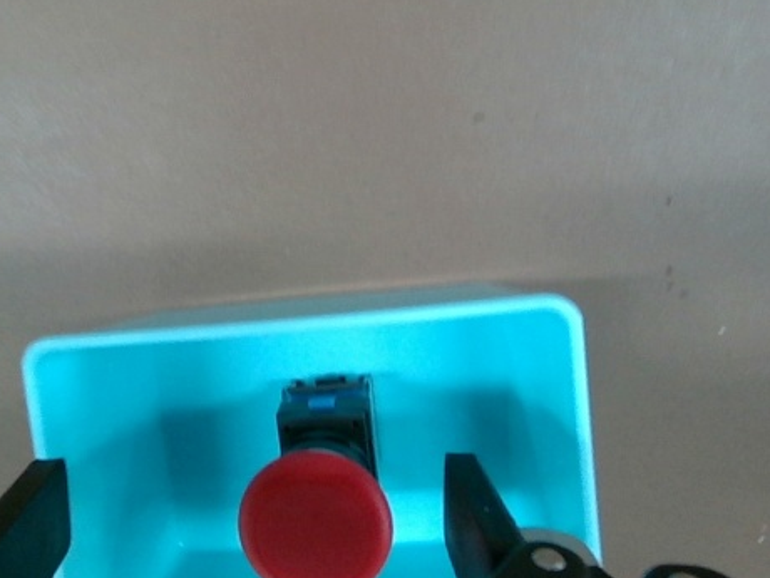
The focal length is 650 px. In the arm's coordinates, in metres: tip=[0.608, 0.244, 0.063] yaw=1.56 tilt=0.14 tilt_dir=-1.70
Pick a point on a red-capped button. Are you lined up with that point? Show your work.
Red-capped button: pixel (318, 520)
Where the gripper would land: (259, 472)
Error right in the image ~ 0.015 m
Error up in the image ~ -0.009 m
Image right, in the arm's axes = (cos(yaw), sin(yaw)) = (cos(1.56), sin(1.56)) = (0.011, 1.000)
Image up, in the arm's axes = (-sin(yaw), cos(yaw)) = (-1.000, 0.011)
Move = error right * image right + error up * image up = 0.015 * (0.011, 1.000) + (-0.009) * (-1.000, 0.011) = (0.009, 0.015) m
New position = tip + move = (0.608, 0.244) + (0.009, 0.015) = (0.617, 0.259) m
Length of the move = sqrt(0.009**2 + 0.015**2) = 0.017 m
Lined up (within 0.02 m)? 0.017 < 0.02, so yes
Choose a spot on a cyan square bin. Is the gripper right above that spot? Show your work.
Cyan square bin: pixel (563, 371)
Where the gripper would land: (259, 472)
Error right in the image ~ 0.077 m
Error up in the image ~ 0.025 m
Image right, in the arm's axes = (cos(yaw), sin(yaw)) = (cos(1.56), sin(1.56)) = (0.011, 1.000)
Image up, in the arm's axes = (-sin(yaw), cos(yaw)) = (-1.000, 0.011)
Move = error right * image right + error up * image up = 0.077 * (0.011, 1.000) + 0.025 * (-1.000, 0.011) = (-0.024, 0.077) m
New position = tip + move = (0.608, 0.244) + (-0.024, 0.077) = (0.584, 0.321) m
Length of the move = sqrt((-0.024)**2 + 0.077**2) = 0.081 m
Lined up (within 0.02 m)? 0.081 >= 0.02, so no
